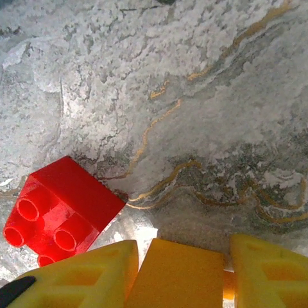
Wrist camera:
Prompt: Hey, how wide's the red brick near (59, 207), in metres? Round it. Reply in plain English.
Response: The width of the red brick near (59, 207) is 0.03m.

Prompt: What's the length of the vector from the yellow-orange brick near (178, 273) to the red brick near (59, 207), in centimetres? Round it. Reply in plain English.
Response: Between the yellow-orange brick near (178, 273) and the red brick near (59, 207), the distance is 5cm.

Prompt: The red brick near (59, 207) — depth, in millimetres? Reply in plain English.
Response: The red brick near (59, 207) has a depth from the camera of 87mm.

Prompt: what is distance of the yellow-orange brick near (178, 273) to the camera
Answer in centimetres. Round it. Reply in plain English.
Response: Looking through the camera, the yellow-orange brick near (178, 273) is about 9cm away.

